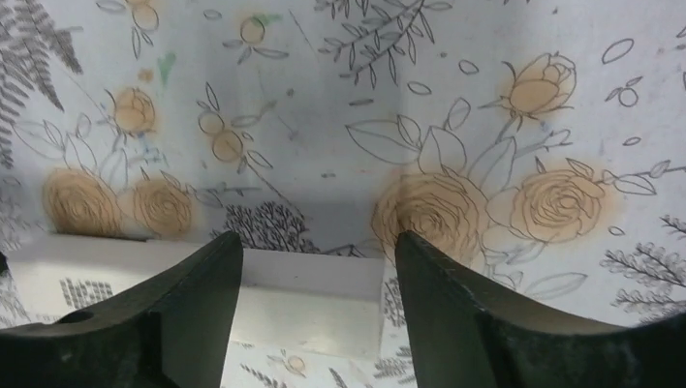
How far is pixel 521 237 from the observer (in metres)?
0.15

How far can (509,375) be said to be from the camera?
0.06m

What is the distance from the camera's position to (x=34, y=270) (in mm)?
160

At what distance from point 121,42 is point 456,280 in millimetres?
137

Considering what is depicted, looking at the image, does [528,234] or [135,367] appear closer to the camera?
[135,367]

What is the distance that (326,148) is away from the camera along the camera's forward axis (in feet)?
0.48

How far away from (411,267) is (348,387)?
9.0 centimetres

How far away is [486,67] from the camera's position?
0.419ft

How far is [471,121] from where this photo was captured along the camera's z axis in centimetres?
13.5

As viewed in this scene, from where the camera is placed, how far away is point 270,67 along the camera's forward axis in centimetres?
13.9

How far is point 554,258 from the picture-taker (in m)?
0.15

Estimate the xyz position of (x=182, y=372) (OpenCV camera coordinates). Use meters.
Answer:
(-0.034, 0.038, 0.086)

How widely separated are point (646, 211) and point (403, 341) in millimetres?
97

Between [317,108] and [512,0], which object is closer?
[512,0]

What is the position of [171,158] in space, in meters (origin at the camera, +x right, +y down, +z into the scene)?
(-0.067, -0.014, 0.159)

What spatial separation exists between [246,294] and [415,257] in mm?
62

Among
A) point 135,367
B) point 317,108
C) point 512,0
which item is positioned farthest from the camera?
point 317,108

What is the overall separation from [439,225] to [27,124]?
170 mm

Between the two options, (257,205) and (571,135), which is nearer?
(571,135)

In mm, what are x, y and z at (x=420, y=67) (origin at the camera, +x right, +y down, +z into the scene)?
(24, -39, 131)

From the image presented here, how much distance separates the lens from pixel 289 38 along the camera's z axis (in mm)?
134

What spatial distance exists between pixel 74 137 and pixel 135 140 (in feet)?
0.09

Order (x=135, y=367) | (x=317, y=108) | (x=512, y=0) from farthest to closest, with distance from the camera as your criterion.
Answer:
(x=317, y=108) > (x=512, y=0) > (x=135, y=367)
